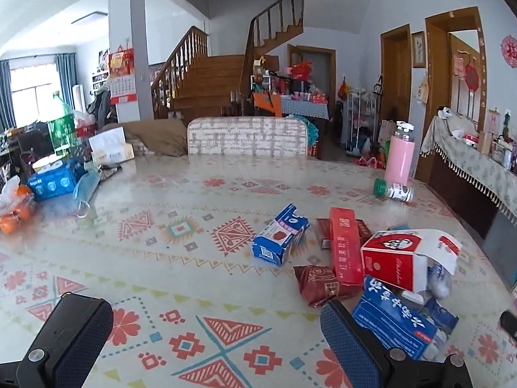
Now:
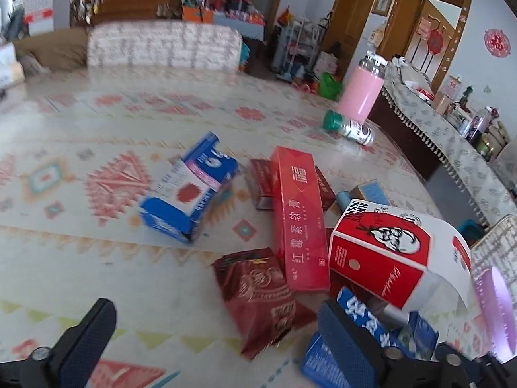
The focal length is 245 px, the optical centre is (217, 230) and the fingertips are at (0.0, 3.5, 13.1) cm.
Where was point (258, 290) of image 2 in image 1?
[317, 276]
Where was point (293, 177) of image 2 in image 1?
[340, 224]
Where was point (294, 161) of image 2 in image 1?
[341, 215]
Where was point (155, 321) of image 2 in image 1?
[259, 303]
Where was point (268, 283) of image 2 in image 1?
[323, 273]
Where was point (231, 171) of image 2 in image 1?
[304, 225]
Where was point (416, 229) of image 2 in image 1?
[413, 237]
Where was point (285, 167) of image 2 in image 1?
[335, 219]
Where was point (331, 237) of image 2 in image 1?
[362, 252]
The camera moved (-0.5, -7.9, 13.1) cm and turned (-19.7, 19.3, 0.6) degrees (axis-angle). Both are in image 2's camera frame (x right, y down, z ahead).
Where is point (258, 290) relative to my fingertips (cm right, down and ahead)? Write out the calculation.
In image 1: (317, 276)
Lens distortion: small
Corrected for the turn = (317, 276) rotated by (19.7, -19.3, -0.6) degrees = (229, 189)
Shift in y = 189 - 290 = -101 px
Pixels from centre = 189 - 230 = -41 px
Depth = (focal length × move down - pixels from centre × move ahead) / shift = (245 × (-7.9) - (-41) × 13.1) / (-101) = (-1935.5 - (-537.1)) / (-101) = -1398.4 / (-101) = 13.8 cm
Right of the camera = (x - centre x) × depth / focal length = (258 - 217) × 13.8 / 245 = 2.3 cm
Down from the camera = (y - centre y) × depth / focal length = (290 - 230) × 13.8 / 245 = 3.4 cm
From the fingertips = (right, down, depth) - fingertips = (2.3, 3.4, 13.8) - (0.0, 3.5, 13.1) = (2.3, -0.1, 0.7) cm
If I closed now, would that point be between the fingertips? maybe
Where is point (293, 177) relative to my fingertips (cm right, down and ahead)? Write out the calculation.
In image 1: (340, 224)
Lens distortion: too large to triangulate
Estimated depth ≈ 20.8 cm
Right of the camera ≈ 6.7 cm
Down from the camera ≈ -4.7 cm
From the fingertips = (right, down, depth) - fingertips = (6.7, -4.7, 20.8) - (0.0, 3.5, 13.1) = (6.7, -8.2, 7.7) cm
If I closed now, would that point be between the fingertips? no
